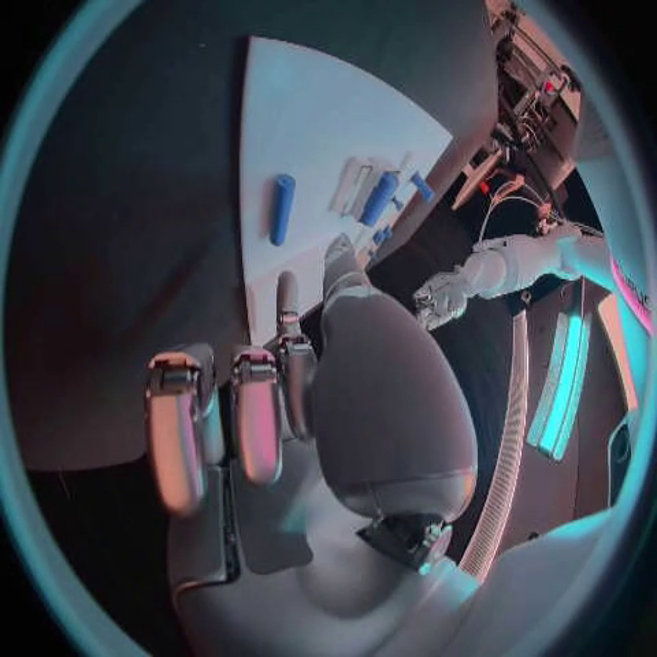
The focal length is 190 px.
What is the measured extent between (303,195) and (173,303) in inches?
5.42

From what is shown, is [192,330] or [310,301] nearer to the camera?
[192,330]

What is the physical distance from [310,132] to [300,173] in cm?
2.9

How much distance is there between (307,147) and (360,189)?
3.37 inches

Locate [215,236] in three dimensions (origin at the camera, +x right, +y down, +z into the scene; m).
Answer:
(-0.082, -0.055, 0.118)

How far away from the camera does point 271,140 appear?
0.293ft

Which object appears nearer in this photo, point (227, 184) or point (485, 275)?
point (227, 184)

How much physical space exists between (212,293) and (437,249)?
173.2cm

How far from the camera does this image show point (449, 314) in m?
0.360

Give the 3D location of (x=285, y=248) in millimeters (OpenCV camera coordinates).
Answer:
(-43, -69, 191)

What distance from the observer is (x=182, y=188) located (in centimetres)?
7.4

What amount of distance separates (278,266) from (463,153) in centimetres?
58.2

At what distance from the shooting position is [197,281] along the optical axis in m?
0.134

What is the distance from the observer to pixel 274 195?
0.126 meters

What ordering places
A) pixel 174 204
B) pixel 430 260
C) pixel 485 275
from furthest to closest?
pixel 430 260, pixel 485 275, pixel 174 204

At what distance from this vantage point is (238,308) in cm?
21.5

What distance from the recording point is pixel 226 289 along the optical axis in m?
0.171

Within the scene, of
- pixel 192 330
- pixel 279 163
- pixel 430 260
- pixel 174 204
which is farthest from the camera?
pixel 430 260

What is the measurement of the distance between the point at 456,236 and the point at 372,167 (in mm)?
1980

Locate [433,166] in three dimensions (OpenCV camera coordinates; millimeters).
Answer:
(222, -264, 283)

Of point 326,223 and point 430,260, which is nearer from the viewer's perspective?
point 326,223

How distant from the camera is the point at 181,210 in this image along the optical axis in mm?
83

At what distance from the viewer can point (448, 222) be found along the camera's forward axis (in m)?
1.511
